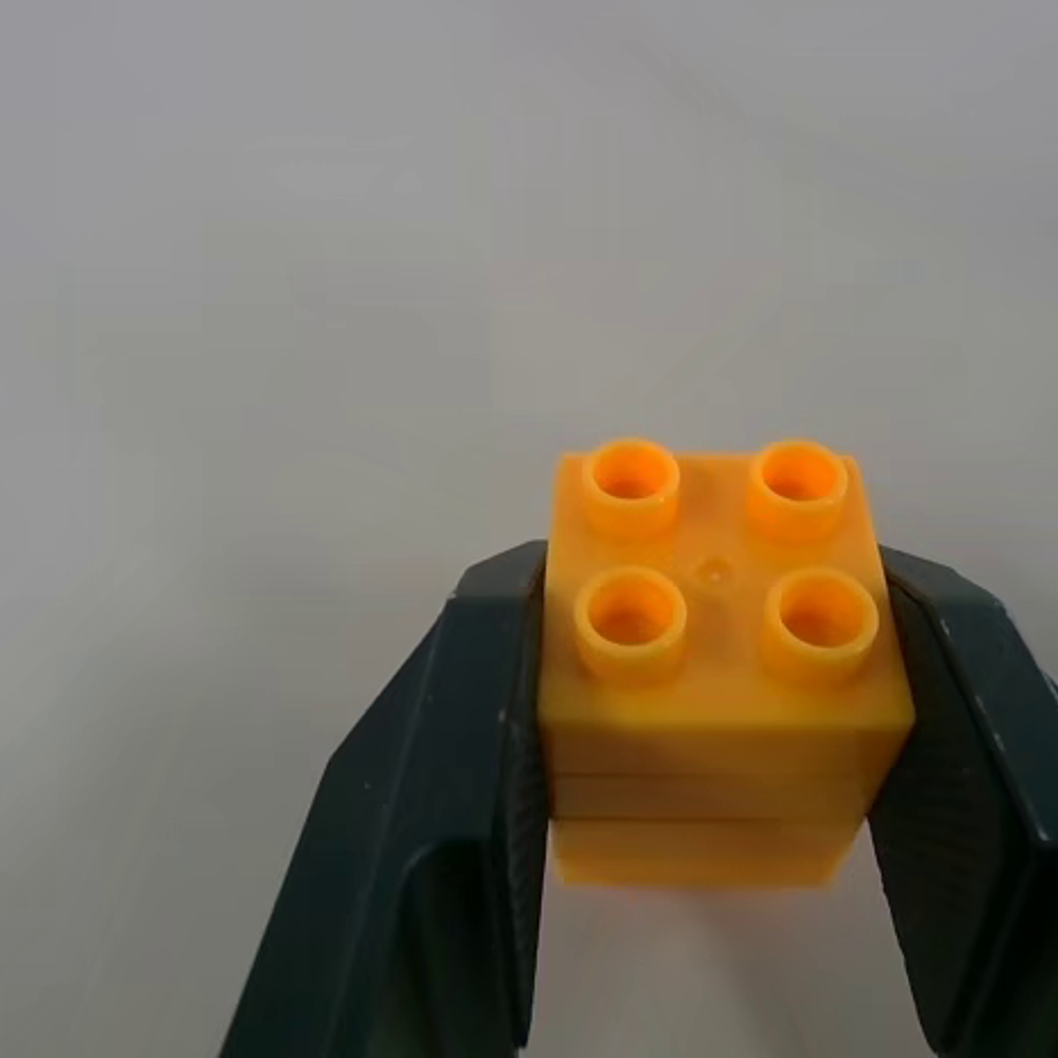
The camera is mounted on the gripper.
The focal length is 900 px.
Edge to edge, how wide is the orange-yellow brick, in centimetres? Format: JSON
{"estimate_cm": 3.1}
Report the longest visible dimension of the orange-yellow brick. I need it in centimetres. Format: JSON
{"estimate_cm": 4.6}
